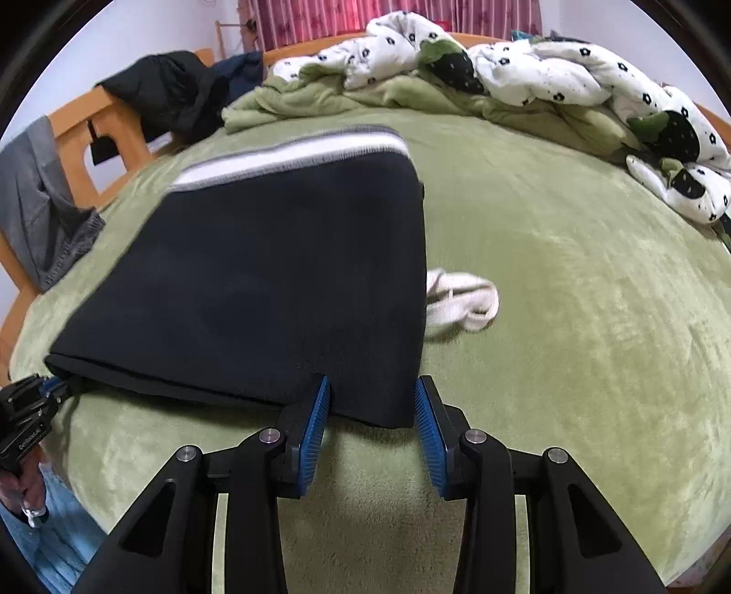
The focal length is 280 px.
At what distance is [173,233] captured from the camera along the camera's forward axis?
20.7cm

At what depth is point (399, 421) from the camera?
12.3 cm

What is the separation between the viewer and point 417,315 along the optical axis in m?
0.145

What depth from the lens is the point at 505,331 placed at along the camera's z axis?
16.9 centimetres

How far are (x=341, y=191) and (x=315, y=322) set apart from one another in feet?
0.360

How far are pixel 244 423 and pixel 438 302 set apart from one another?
13.8cm

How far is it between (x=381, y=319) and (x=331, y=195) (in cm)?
11.2

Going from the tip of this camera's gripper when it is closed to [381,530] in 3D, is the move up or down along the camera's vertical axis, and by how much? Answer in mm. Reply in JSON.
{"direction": "down", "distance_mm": 67}

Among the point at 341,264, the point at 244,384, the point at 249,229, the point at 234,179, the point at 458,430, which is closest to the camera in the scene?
the point at 458,430

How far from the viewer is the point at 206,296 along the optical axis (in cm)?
16.1

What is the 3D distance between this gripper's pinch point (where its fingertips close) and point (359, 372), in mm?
10

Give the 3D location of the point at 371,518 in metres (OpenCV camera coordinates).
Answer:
(0.000, 0.098, 0.108)

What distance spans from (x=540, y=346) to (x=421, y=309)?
87mm

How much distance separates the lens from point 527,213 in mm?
255

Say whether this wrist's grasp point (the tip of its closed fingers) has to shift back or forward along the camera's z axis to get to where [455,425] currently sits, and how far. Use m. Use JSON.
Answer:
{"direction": "back", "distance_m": 0.044}

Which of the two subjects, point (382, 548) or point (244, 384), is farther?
point (244, 384)

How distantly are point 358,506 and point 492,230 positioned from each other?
0.790 feet

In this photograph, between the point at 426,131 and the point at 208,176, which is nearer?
the point at 208,176

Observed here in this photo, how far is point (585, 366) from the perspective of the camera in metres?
0.143

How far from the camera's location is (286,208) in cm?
19.9

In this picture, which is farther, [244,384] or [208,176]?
[208,176]

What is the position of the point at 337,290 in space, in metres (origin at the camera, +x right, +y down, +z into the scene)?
(-0.018, -0.012, 0.155)

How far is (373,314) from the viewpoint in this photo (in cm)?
14.6

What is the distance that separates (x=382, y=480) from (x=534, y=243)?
0.229 m

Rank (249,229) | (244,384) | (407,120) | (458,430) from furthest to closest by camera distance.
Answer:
1. (407,120)
2. (249,229)
3. (244,384)
4. (458,430)

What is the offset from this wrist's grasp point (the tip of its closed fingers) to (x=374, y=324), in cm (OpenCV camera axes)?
(0.1, -3.0, 1.4)

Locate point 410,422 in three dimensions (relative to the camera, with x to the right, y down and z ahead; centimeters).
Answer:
(1.9, 5.2, 12.5)
